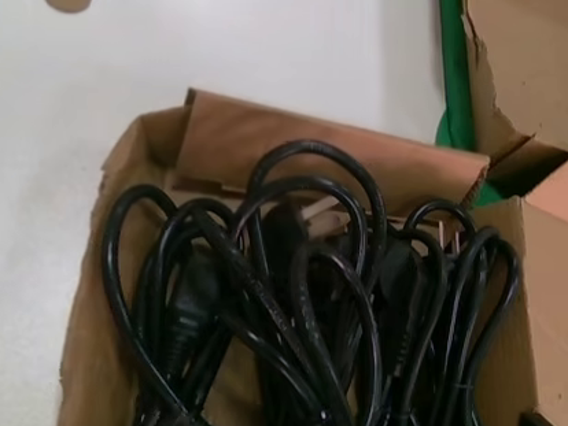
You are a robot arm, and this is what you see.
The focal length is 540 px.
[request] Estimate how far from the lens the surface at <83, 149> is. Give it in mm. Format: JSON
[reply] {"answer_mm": 293}
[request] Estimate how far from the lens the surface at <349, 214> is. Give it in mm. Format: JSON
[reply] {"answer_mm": 259}
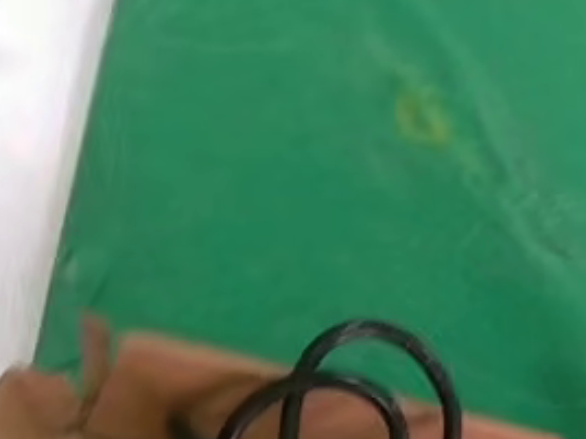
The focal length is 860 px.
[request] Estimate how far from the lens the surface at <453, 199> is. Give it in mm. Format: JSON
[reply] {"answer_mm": 462}
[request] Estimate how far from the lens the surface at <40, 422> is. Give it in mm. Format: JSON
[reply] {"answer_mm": 278}
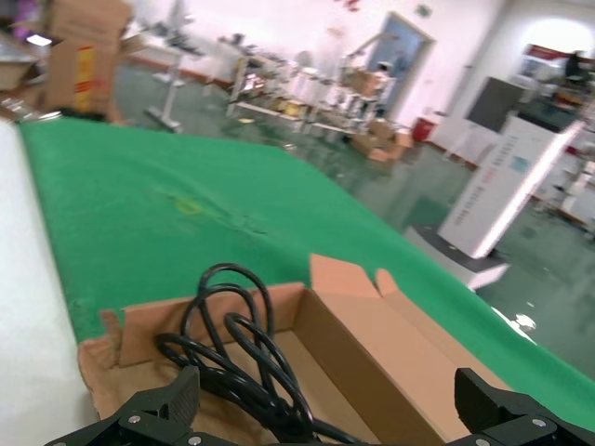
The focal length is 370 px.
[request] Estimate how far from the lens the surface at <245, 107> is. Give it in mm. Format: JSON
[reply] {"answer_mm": 4508}
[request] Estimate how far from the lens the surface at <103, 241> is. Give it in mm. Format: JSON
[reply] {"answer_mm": 391}
